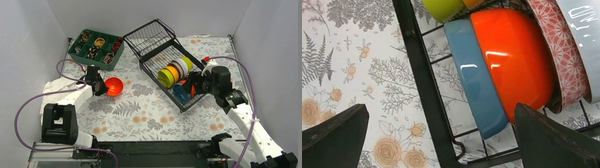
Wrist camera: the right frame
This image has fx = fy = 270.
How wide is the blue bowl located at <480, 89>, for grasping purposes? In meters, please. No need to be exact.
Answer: 0.02 meters
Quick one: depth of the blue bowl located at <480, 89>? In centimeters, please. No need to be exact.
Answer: 21 centimeters
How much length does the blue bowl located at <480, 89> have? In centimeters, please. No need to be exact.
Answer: 10 centimeters
